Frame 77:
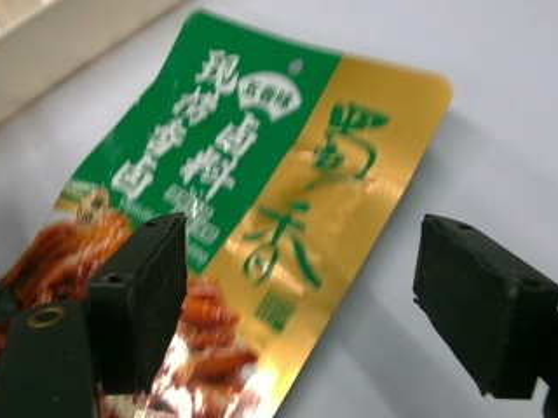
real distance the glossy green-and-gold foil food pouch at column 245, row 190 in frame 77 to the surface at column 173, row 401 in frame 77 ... 9.9 cm
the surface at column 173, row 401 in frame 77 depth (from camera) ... 15.5 cm
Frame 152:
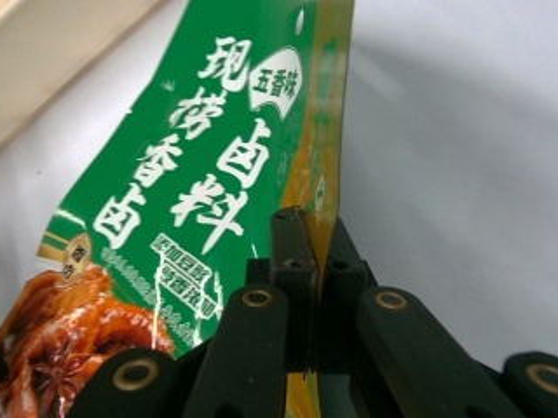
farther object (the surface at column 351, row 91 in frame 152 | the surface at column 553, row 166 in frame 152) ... The surface at column 351, row 91 in frame 152
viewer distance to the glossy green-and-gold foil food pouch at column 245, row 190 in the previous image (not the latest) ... 18.8 cm
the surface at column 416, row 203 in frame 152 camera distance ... 12.6 cm
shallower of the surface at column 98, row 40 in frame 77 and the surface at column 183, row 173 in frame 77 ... The surface at column 183, row 173 in frame 77
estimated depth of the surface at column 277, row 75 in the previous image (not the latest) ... 21.0 cm
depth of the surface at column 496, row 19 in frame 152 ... 13.7 cm
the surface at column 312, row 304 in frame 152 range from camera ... 7.8 cm
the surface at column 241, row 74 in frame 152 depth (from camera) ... 15.4 cm
